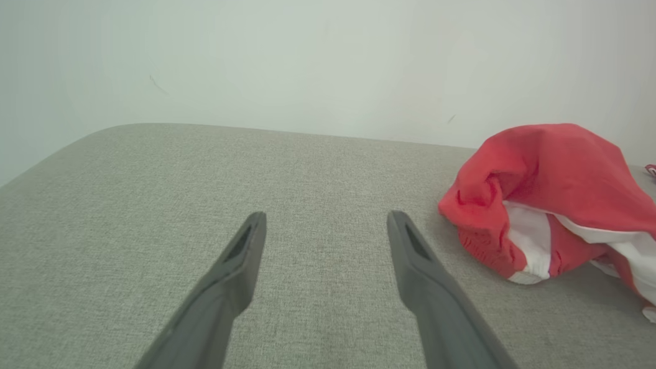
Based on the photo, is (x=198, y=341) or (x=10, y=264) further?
(x=10, y=264)

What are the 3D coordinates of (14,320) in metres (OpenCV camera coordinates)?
(-0.197, 0.085, 0.167)

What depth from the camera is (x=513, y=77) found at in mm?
607

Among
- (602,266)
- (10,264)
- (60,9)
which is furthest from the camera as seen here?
(60,9)

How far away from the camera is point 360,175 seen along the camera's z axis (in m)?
0.342

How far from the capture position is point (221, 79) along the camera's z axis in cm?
59.6

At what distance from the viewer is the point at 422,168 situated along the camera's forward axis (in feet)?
1.227

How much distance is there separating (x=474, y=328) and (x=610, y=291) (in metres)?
0.263

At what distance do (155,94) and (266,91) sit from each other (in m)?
0.223

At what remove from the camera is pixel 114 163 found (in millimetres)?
338

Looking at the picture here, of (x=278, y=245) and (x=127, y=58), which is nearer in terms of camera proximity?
(x=278, y=245)

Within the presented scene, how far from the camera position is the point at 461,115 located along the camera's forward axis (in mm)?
640

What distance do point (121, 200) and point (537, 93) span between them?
74.0 centimetres

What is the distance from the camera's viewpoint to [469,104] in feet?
2.068

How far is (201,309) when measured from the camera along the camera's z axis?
66 millimetres

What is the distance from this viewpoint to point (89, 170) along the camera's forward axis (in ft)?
1.058

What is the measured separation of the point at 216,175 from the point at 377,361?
9.41 inches

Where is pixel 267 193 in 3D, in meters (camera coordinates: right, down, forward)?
(-0.059, 0.009, 0.294)

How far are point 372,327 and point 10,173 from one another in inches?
36.43

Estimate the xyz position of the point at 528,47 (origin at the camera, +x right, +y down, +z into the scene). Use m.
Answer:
(0.383, -0.261, 0.584)

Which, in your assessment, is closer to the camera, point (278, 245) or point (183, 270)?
point (183, 270)

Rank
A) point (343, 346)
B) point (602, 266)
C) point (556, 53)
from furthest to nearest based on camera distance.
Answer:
point (556, 53) > point (602, 266) > point (343, 346)

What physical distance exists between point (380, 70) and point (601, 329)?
0.523m
